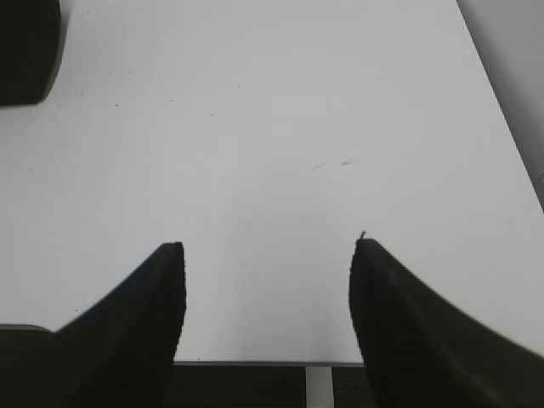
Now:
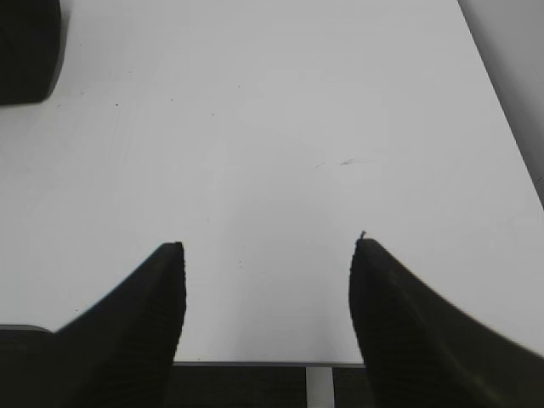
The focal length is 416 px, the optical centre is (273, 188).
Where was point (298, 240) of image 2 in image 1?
[298, 241]
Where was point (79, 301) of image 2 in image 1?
[79, 302]
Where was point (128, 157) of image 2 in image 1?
[128, 158]
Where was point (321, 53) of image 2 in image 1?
[321, 53]
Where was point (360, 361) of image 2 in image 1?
[360, 361]
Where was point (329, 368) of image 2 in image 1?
[329, 368]
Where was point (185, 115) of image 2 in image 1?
[185, 115]
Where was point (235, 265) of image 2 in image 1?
[235, 266]
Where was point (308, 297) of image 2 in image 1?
[308, 297]
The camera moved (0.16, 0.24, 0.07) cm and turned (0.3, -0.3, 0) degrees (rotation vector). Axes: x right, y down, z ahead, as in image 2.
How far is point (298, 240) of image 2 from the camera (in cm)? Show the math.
Same point in image 1: (298, 241)
Lens distortion: small
Corrected for the turn = (298, 241) rotated by (-0.3, 0.3, 0) degrees = (300, 243)
Parallax in y = 243 - 240 = 3 px, too small to triangulate
Depth by eye: about 34.9 cm
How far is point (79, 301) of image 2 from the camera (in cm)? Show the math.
Same point in image 1: (79, 302)
Lens distortion: small
Corrected for the turn = (79, 302) rotated by (-0.3, 0.3, 0) degrees = (81, 304)
Parallax in y = 304 - 301 = 3 px, too small to triangulate
Depth by eye: about 31.5 cm
